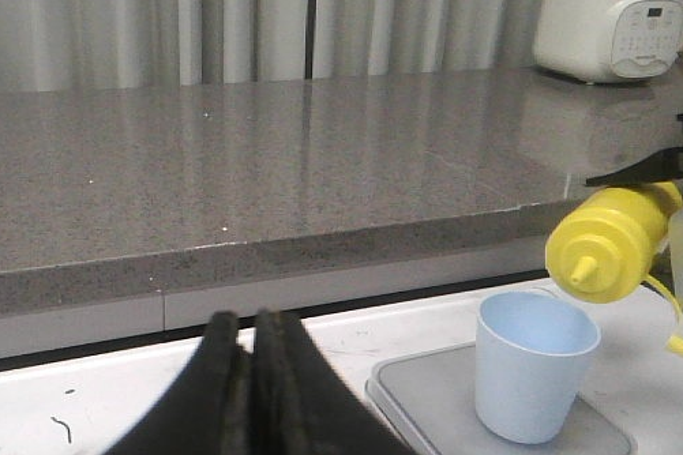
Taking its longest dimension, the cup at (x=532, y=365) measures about 0.101 m.
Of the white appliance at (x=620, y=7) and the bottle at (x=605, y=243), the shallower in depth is the bottle.
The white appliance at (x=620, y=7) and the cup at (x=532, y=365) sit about 0.955 m from each other.
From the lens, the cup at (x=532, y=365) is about 0.419 m away.
